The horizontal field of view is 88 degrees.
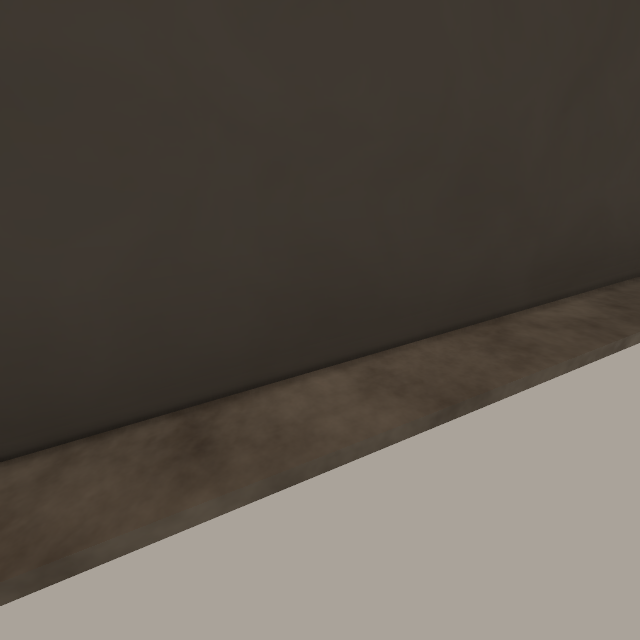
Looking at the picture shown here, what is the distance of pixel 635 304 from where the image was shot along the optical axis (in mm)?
1331

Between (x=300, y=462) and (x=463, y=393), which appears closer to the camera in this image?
(x=300, y=462)

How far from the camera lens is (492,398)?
2.959 feet

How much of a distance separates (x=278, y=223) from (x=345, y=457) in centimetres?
57.6

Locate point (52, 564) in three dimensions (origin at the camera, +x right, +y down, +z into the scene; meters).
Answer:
(-0.440, 0.402, 0.546)

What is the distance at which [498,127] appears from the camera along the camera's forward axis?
0.991 meters

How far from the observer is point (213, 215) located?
75.7cm

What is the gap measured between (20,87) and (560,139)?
1436mm

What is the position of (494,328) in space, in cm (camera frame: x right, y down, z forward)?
(63.9, 3.1, 121.5)

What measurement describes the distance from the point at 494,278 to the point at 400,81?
73.2cm

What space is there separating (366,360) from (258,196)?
58.6 cm

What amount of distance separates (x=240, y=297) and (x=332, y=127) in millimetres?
470

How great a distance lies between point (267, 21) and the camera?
26.52 inches

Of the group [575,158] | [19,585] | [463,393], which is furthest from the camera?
[575,158]

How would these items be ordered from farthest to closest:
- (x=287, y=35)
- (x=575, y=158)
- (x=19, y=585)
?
(x=575, y=158)
(x=287, y=35)
(x=19, y=585)

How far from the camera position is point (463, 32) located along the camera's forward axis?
847 mm

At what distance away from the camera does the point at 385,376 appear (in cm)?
97.5

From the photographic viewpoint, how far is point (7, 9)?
1.741 ft

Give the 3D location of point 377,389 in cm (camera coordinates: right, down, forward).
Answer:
(15.9, 19.3, 91.9)

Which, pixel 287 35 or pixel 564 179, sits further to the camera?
pixel 564 179

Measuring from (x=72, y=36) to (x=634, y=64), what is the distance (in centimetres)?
163.8

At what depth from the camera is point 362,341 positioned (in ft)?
3.486

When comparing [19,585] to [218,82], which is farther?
[218,82]
